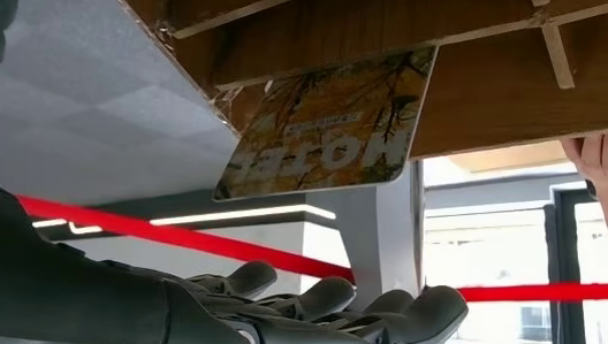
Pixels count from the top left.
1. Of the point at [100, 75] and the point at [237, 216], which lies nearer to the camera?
The point at [100, 75], I think.
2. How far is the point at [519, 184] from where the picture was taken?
Its depth is about 372 cm.
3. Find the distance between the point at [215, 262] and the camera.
396 cm.
